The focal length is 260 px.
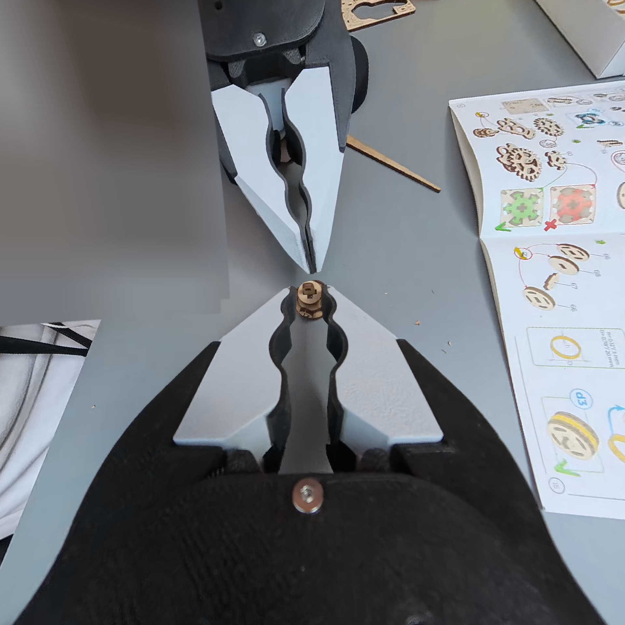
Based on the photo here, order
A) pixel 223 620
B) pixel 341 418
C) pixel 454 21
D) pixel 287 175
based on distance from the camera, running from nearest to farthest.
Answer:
pixel 223 620
pixel 341 418
pixel 287 175
pixel 454 21

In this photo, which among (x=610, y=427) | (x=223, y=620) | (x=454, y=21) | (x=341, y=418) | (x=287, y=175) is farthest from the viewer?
(x=454, y=21)

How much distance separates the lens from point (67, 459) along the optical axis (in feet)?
0.529

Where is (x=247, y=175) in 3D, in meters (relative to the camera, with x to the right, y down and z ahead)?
(-0.034, -0.072, 0.138)

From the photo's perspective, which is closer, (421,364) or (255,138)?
(421,364)

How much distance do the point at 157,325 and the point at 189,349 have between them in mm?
35

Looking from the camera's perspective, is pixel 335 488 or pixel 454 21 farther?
pixel 454 21

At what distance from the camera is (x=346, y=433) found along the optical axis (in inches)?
2.82

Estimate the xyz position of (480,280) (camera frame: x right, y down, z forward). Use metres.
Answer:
(0.108, -0.021, 0.169)

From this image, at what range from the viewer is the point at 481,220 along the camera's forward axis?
0.178 m

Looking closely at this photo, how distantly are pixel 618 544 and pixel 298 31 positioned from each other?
0.275 metres

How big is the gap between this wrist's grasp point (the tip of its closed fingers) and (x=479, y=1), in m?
0.408

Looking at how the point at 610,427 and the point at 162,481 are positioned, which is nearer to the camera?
the point at 162,481

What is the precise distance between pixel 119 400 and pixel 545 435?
24.6 centimetres

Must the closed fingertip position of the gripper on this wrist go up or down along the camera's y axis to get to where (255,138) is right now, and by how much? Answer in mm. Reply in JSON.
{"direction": "up", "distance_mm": 77}

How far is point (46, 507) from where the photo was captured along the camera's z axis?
15.2cm

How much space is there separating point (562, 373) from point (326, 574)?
0.166 m

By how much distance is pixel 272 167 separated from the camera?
0.138 metres

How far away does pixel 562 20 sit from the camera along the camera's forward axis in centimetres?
24.7

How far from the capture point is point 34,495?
0.511ft

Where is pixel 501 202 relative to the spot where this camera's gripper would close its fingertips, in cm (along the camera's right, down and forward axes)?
(12.7, -6.0, 2.1)

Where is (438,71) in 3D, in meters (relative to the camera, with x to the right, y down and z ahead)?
(0.123, -0.236, 0.256)

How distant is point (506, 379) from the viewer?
0.475 feet

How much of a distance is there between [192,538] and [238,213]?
0.219 m

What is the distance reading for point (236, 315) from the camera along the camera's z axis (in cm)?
18.4

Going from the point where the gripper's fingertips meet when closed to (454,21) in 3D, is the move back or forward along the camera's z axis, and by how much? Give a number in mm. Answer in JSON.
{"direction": "forward", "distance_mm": 131}

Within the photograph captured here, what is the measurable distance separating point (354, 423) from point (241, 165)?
13.5 cm
